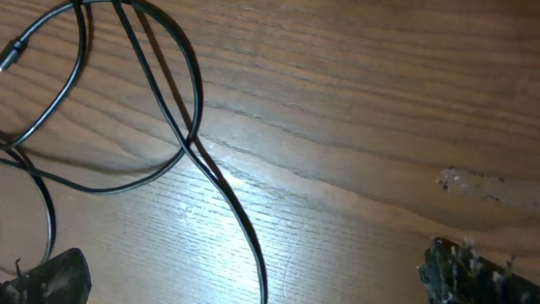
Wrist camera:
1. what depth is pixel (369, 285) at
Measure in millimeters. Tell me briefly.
Depth: 245 millimeters.
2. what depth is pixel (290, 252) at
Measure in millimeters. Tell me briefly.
Depth: 247 millimeters.
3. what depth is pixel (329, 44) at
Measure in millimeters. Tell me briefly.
Depth: 197 millimeters.
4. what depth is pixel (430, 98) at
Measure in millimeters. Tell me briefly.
Depth: 198 millimeters.
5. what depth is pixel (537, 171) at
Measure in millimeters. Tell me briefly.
Depth: 202 millimeters.
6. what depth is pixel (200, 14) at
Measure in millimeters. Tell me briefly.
Depth: 203 millimeters.
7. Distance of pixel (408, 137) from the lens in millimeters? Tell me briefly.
The camera is 207 millimeters from pixel (408, 137).
